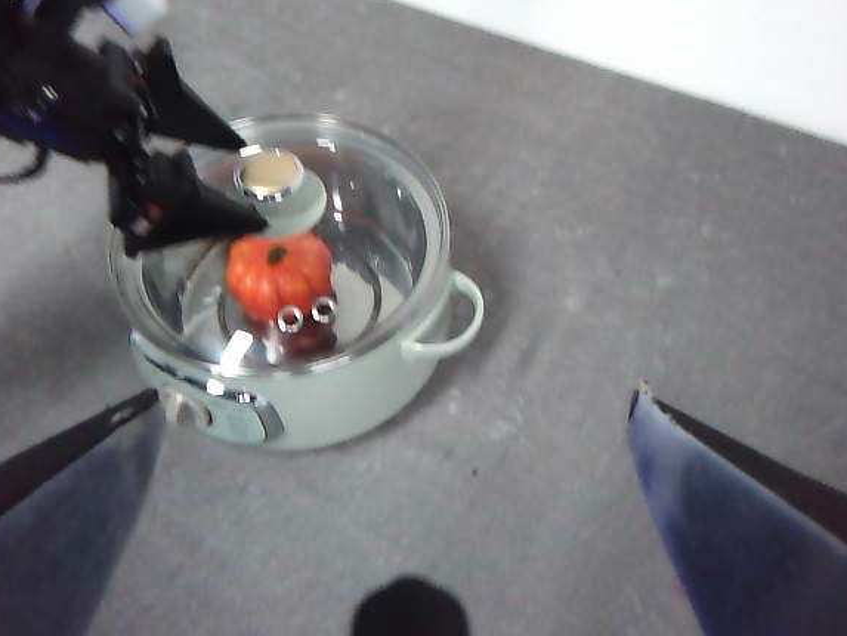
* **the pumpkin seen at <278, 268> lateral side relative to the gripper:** Left
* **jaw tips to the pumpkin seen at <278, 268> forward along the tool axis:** 35 cm
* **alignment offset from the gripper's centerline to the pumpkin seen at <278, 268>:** 9 cm to the left and 10 cm down
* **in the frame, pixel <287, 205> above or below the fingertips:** Above
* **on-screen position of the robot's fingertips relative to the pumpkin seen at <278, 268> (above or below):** Below
